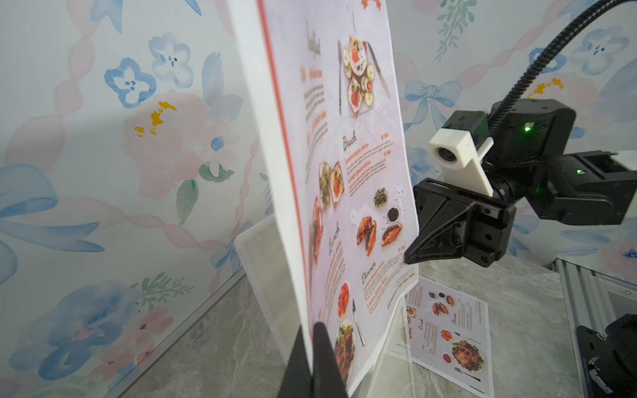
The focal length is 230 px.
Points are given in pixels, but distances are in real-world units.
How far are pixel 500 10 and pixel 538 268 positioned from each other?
632mm

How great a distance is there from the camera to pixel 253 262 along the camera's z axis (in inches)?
13.72

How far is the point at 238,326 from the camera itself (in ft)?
1.72

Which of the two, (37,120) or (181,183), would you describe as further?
(181,183)

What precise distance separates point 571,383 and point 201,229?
0.80 meters

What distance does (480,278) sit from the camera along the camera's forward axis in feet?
2.09

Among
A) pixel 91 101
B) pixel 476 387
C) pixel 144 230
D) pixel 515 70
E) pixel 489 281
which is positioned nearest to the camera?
pixel 91 101

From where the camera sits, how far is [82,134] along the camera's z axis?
30.6 cm

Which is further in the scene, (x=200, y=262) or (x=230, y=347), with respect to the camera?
(x=200, y=262)

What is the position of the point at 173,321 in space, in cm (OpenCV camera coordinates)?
(-33.3, 26.3, 52.1)

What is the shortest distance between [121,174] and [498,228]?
1.678ft

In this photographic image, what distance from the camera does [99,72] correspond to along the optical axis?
0.30 metres

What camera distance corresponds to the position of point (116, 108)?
328 mm

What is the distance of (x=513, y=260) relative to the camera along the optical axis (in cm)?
68.9

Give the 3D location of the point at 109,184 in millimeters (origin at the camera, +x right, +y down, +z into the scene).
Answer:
(-321, -20, 347)

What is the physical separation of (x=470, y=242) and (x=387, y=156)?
15.6 centimetres

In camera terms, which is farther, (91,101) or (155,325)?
(155,325)

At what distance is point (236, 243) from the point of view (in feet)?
1.08

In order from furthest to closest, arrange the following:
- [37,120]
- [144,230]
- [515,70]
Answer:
[515,70]
[144,230]
[37,120]

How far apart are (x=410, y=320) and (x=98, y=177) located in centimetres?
64.8

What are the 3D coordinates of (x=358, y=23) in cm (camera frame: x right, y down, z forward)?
(2.5, -10.3, 14.6)

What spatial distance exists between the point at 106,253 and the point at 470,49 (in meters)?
0.87

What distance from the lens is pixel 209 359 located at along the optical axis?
18.55 inches
